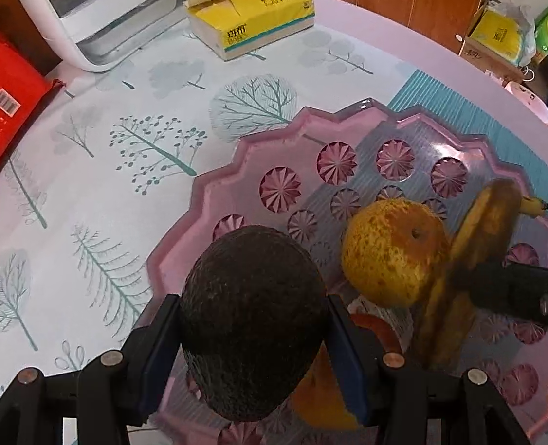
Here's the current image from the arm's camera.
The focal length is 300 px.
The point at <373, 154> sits 195 millimetres from the camera.
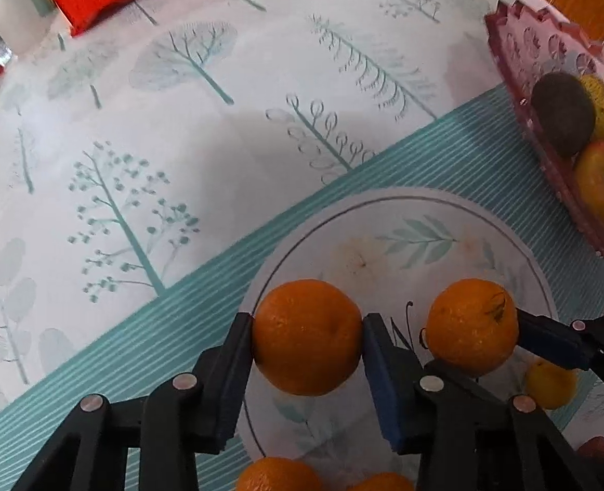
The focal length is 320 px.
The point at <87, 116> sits 198 millimetres from the camera.
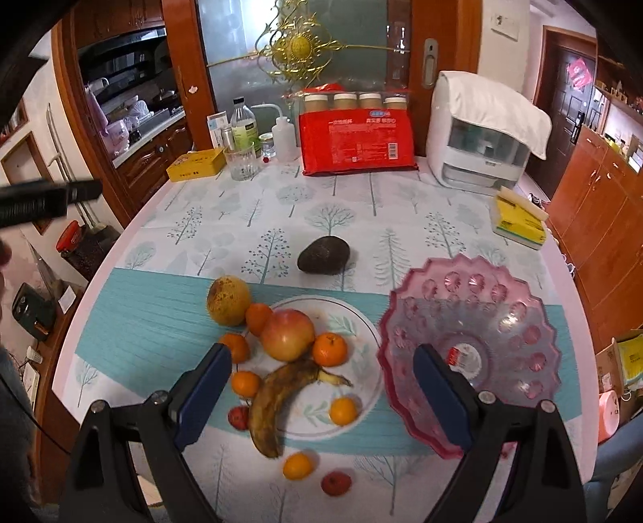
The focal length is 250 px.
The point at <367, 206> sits 490 millimetres from the camera.
